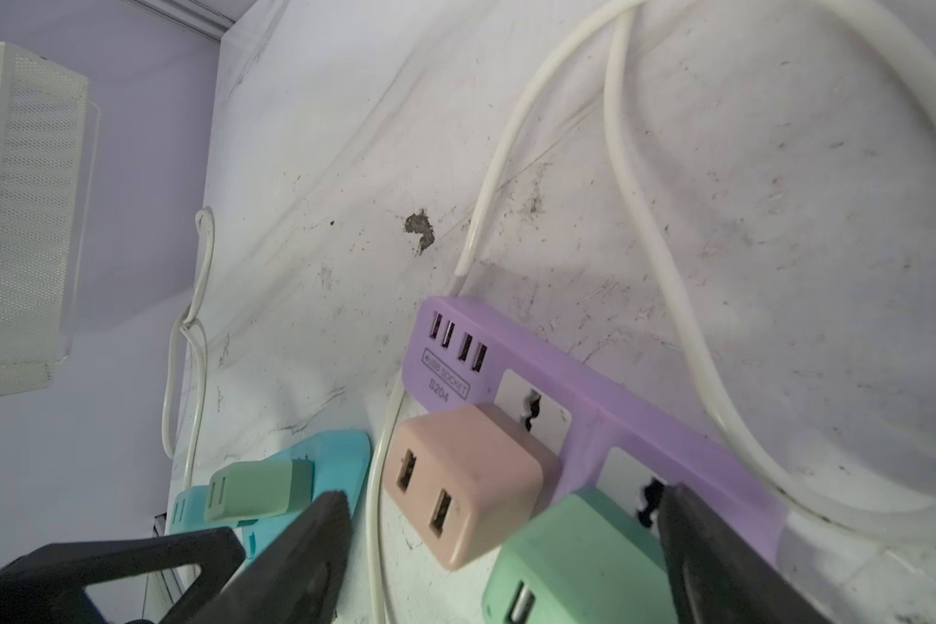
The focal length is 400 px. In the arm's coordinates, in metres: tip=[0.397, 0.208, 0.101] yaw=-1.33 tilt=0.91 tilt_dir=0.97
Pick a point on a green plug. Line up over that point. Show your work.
Green plug: at (577, 564)
Where the gripper would land: (597, 462)
Error right in the picture ≈ 0.011 m, ignoring height (the point only appears left of the landing spot because of the viewpoint)
Error up in the picture ≈ -0.015 m
Picture right, in the arm's axes = (cos(yaw), sin(yaw)) = (cos(-1.33), sin(-1.33)) = (0.238, -0.971)
Picture up, in the arm's axes = (-sin(yaw), cos(yaw)) = (0.971, 0.238)
Move = error right · picture right + error up · picture up = 0.011 · (0.238, -0.971) + (-0.015) · (0.971, 0.238) = (-0.012, -0.014) m
Goal = tip + move = (0.397, 0.208) + (-0.012, -0.014) = (0.385, 0.194) m
Length of the move = √((-0.012)² + (-0.014)²) = 0.018 m
Lined up already (within 0.02 m)? 0.018 < 0.02, so yes
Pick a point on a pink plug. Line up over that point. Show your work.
Pink plug: at (462, 485)
Where the gripper would land: (597, 462)
Error right in the picture ≈ -0.019 m
Error up in the picture ≈ -0.001 m
Picture right, in the arm's axes = (cos(yaw), sin(yaw)) = (cos(-1.33), sin(-1.33)) = (0.238, -0.971)
Picture up, in the arm's axes = (-sin(yaw), cos(yaw)) = (0.971, 0.238)
Move = error right · picture right + error up · picture up = -0.019 · (0.238, -0.971) + (-0.001) · (0.971, 0.238) = (-0.005, 0.018) m
Goal = tip + move = (0.397, 0.208) + (-0.005, 0.018) = (0.392, 0.226) m
Length of the move = √((-0.005)² + 0.018²) = 0.019 m
Lined up already (within 0.02 m)? 0.019 < 0.02, so yes
